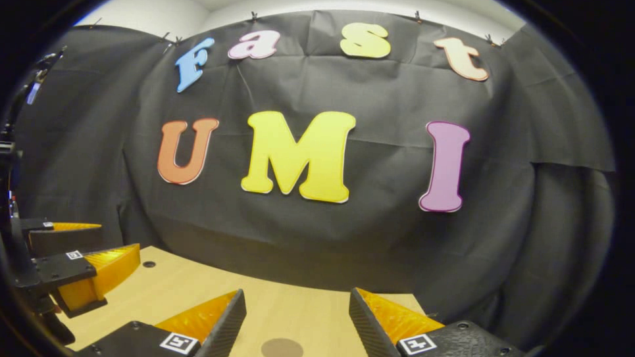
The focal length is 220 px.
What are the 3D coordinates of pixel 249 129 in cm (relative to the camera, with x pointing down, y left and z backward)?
(-21.4, 25.1, -75.0)

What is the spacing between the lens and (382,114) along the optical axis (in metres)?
0.650

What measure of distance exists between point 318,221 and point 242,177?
33.2cm

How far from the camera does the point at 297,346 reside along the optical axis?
0.368 metres

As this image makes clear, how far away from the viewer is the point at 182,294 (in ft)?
1.539

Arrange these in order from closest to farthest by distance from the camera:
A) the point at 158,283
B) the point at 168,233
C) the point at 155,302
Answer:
1. the point at 155,302
2. the point at 158,283
3. the point at 168,233

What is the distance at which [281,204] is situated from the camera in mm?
691

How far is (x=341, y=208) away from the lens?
2.119 ft

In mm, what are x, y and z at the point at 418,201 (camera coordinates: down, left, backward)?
(71, -307, -583)

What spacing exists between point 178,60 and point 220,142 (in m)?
0.785

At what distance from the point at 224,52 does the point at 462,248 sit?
4.586 ft

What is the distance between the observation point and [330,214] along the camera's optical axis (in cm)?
65.2

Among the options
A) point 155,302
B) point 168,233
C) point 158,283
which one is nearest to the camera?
point 155,302

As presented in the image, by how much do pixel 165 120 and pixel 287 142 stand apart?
2.349 ft

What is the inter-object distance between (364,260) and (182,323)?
25.65 inches

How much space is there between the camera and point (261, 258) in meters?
0.697

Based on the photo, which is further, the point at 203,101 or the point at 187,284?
the point at 203,101

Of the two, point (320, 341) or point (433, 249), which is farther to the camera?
point (433, 249)

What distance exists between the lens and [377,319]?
0.291 ft

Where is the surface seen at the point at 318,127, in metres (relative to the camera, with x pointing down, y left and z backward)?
(-0.192, -0.004, -0.684)

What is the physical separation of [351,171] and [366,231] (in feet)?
0.712

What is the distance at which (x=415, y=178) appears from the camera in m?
0.589

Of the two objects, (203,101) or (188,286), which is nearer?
(188,286)
